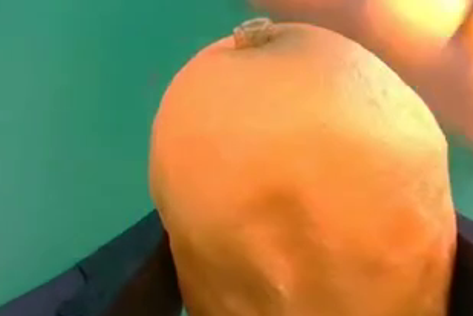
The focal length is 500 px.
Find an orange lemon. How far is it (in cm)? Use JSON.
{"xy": [300, 210], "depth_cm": 7.3}
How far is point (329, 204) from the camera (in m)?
0.07
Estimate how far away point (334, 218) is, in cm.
7.3
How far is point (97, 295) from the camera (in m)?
0.07
